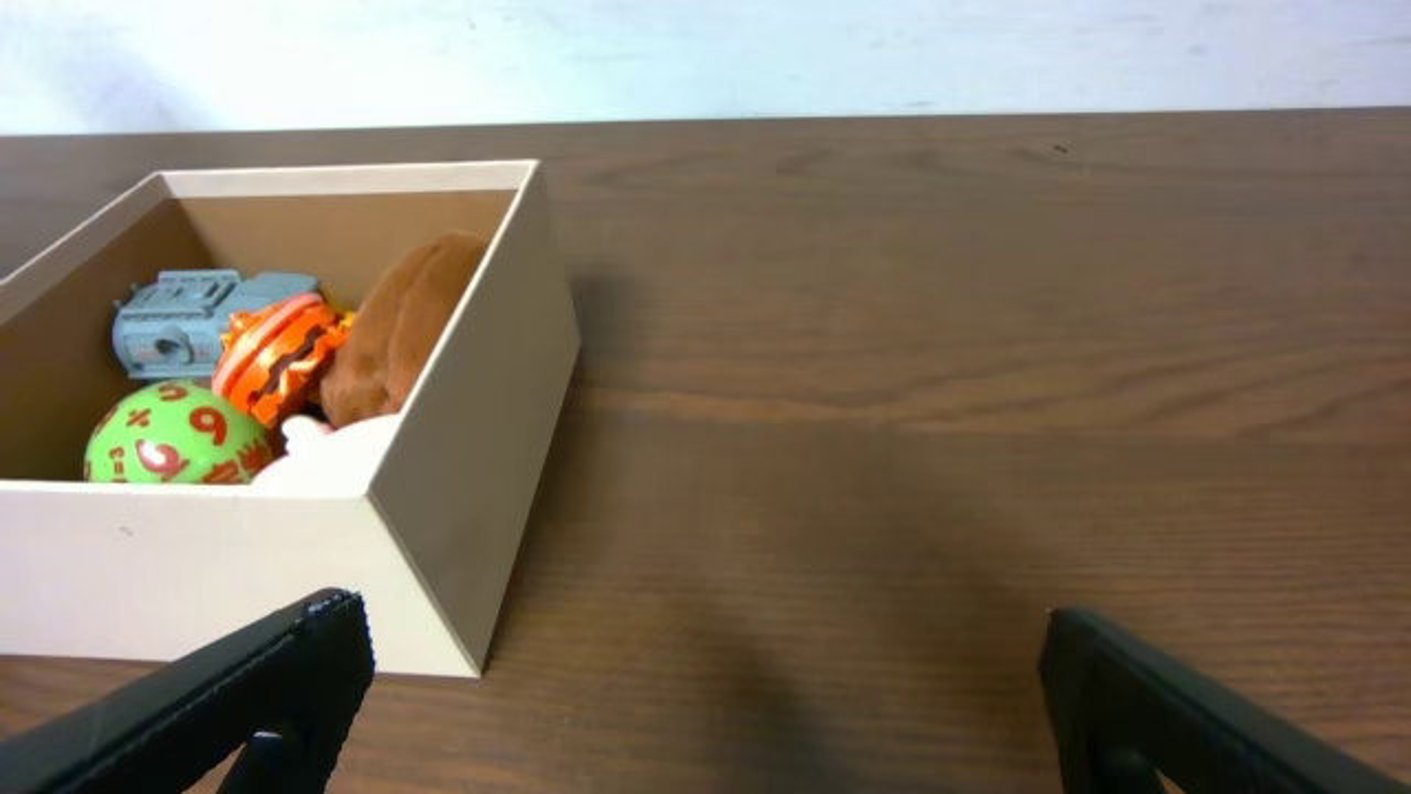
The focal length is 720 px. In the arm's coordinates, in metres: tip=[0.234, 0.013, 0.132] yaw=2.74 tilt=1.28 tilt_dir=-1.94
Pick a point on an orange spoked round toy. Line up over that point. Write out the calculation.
Orange spoked round toy: pixel (281, 340)
Spot straight below the gripper: below the picture
Offset right in the picture ≈ -0.167 m
Offset up in the picture ≈ 0.167 m
Picture right, in the arm's axes = (cos(yaw), sin(yaw)) = (cos(2.74), sin(2.74)) = (-0.920, 0.391)
Picture up, in the arm's axes = (-sin(yaw), cos(yaw)) = (-0.391, -0.920)
Move = offset right × picture right + offset up × picture up = -0.167 × (-0.920, 0.391) + 0.167 × (-0.391, -0.920) = (0.088, -0.219) m
Target = tip + move = (0.234, 0.013) + (0.088, -0.219) = (0.322, -0.206) m
Distance to move = √(0.088² + (-0.219)²) = 0.236 m
Lined up before the move (within 0.02 m)? 0.236 ≥ 0.02, so no
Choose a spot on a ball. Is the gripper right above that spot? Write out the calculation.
Ball: pixel (173, 437)
Spot straight below the gripper: below the picture
Offset right in the picture ≈ -0.207 m
Offset up in the picture ≈ 0.139 m
Picture right, in the arm's axes = (cos(yaw), sin(yaw)) = (cos(2.74), sin(2.74)) = (-0.920, 0.391)
Picture up, in the arm's axes = (-sin(yaw), cos(yaw)) = (-0.391, -0.920)
Move = offset right × picture right + offset up × picture up = -0.207 × (-0.920, 0.391) + 0.139 × (-0.391, -0.920) = (0.136, -0.209) m
Target = tip + move = (0.234, 0.013) + (0.136, -0.209) = (0.370, -0.196) m
Distance to move = √(0.136² + (-0.209)²) = 0.249 m
Lined up (within 0.02 m)? 0.249 ≥ 0.02, so no
